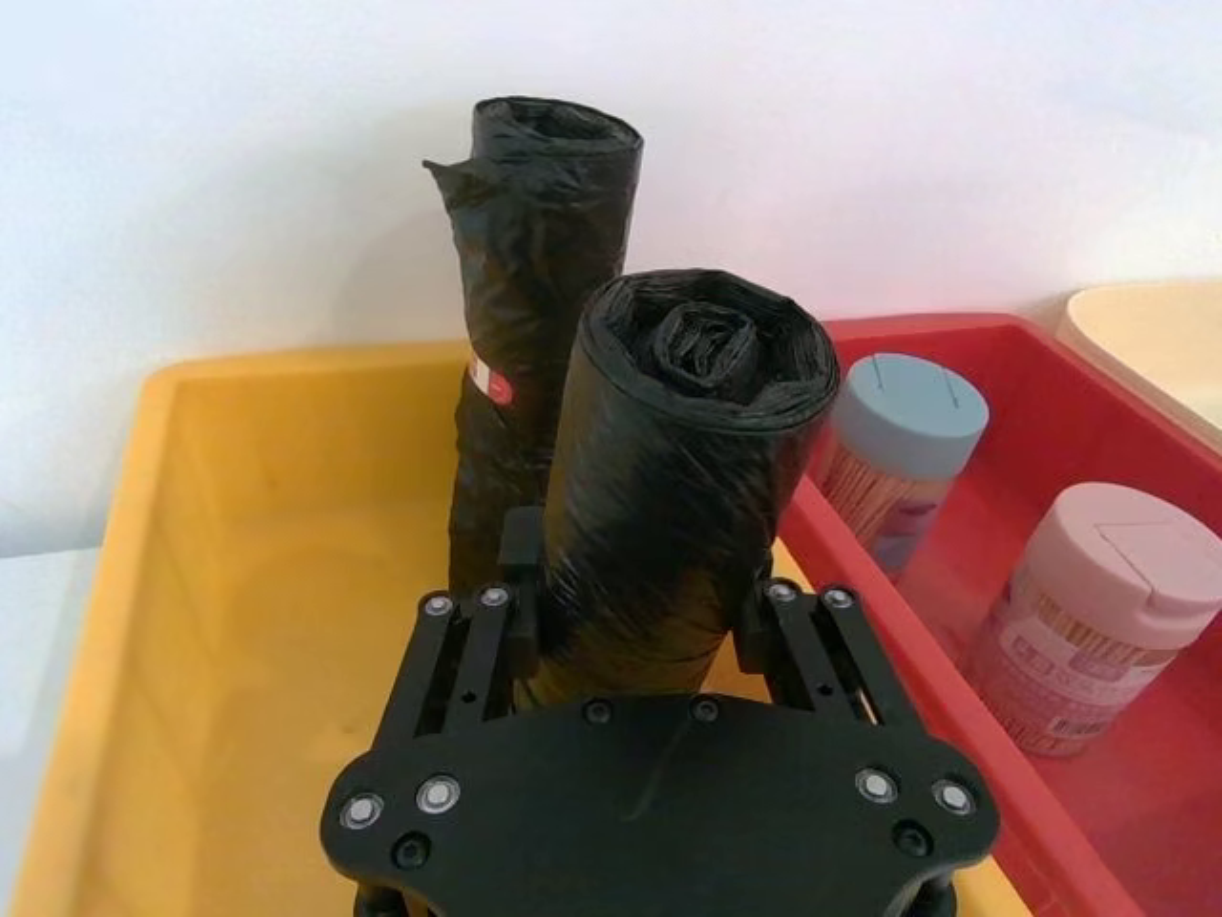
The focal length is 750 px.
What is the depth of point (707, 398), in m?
0.125
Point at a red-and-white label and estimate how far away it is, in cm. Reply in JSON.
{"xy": [485, 377], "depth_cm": 22.8}
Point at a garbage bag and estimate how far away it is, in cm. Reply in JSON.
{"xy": [701, 373], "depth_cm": 12.6}
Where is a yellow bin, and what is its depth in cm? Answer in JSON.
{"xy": [273, 553], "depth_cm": 28.4}
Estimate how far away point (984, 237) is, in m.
0.331
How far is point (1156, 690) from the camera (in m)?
0.284
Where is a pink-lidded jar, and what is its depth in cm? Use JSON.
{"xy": [1114, 587], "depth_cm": 21.1}
